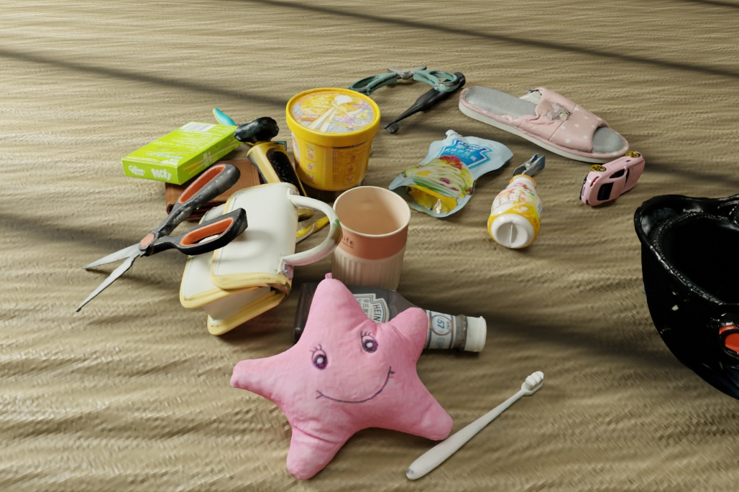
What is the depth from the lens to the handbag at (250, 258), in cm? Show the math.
Opposite edges: (207, 327), (330, 205)
True size across the view ≈ 18.2 cm
Apparent size = √((330 − 207)² + (327 − 205)²) = 173 px
Focal length ≈ 660 px
Depth = focal length × true size ÷ apparent size = 660 × 18.2 ÷ 173 = 69.4 cm
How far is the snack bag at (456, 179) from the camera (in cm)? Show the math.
Opposite edges: (412, 209), (483, 138)
True size across the view ≈ 13.8 cm
Apparent size = √((483 − 412)² + (209 − 138)²) = 100 px
Depth = focal length × true size ÷ apparent size = 660 × 13.8 ÷ 100 = 91.1 cm
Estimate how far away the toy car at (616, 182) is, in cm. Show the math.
Opposite edges: (580, 191), (644, 167)
True size across the view ≈ 9.3 cm
Apparent size = √((644 − 580)² + (191 − 167)²) = 68 px
Depth = focal length × true size ÷ apparent size = 660 × 9.3 ÷ 68 = 90.3 cm
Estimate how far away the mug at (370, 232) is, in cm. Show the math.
Opposite edges: (370, 185), (370, 286)
True size across the view ≈ 11.3 cm
Apparent size = 286 − 185 = 101 px
Depth = focal length × true size ÷ apparent size = 660 × 11.3 ÷ 101 = 73.8 cm
